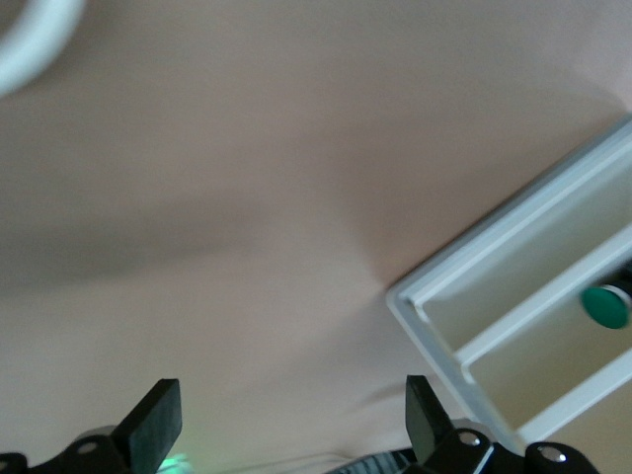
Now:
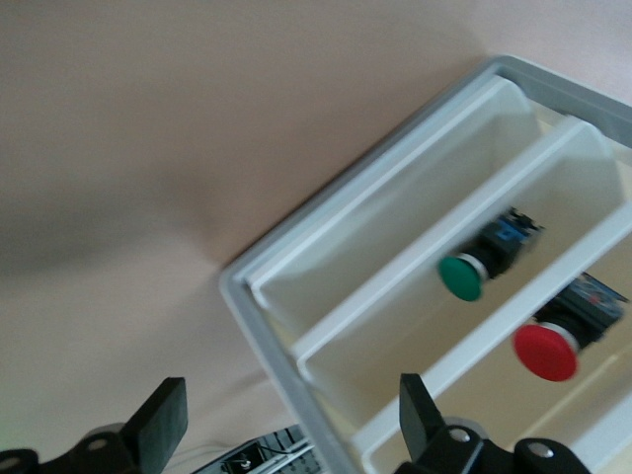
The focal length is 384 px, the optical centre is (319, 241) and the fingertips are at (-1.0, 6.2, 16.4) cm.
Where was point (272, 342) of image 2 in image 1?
[437, 348]
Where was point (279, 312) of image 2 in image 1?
[436, 327]
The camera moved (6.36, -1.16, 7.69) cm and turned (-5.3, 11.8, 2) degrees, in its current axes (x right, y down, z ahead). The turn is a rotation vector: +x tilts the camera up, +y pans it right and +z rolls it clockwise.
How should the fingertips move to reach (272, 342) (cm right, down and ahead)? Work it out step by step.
In image 1: (437, 348)
Lens distortion: small
With the camera's turn undone = (437, 348) rotated by (5.3, -11.8, -2) degrees = (356, 304)
Parallax in x = 356 − 272 = 84 px
Pixels from centre = 356 − 319 = 37 px
Depth = (focal length × move right − pixels from centre × move ahead) ÷ parallax = (384 × 6.36 − 37 × 7.69) ÷ 84 = (2442.24 − 284.53) ÷ 84 = 2157.71 ÷ 84 = 25.7 cm
Right of the camera = (x − centre x) × depth ÷ focal length = (272 − 319) × 25.7 ÷ 384 = -3.1 cm
Down from the camera = (y − centre y) × depth ÷ focal length = (342 − 241) × 25.7 ÷ 384 = 6.8 cm
From the fingertips = (right, down, depth) − fingertips = (-3.1, 6.8, 25.7) − (-1.0, 6.2, 16.4) = (-2.1, 0.6, 9.3) cm
If I closed now, would that point be between the fingertips? no
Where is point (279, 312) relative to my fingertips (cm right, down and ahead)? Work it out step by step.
In image 1: (436, 327)
Lens distortion: small
With the camera's turn undone = (436, 327) rotated by (5.3, -11.8, -2) degrees = (355, 285)
Parallax in x = 355 − 279 = 76 px
Pixels from centre = 355 − 319 = 36 px
Depth = (focal length × move right − pixels from centre × move ahead) ÷ parallax = (384 × 6.36 − 36 × 7.69) ÷ 76 = (2442.24 − 276.84) ÷ 76 = 2165.4 ÷ 76 = 28.5 cm
Right of the camera = (x − centre x) × depth ÷ focal length = (279 − 319) × 28.5 ÷ 384 = -3.0 cm
Down from the camera = (y − centre y) × depth ÷ focal length = (312 − 241) × 28.5 ÷ 384 = 5.3 cm
From the fingertips = (right, down, depth) − fingertips = (-3.0, 5.3, 28.5) − (-1.0, 6.2, 16.4) = (-2.0, -0.9, 12.1) cm
If I closed now, would that point be between the fingertips? no
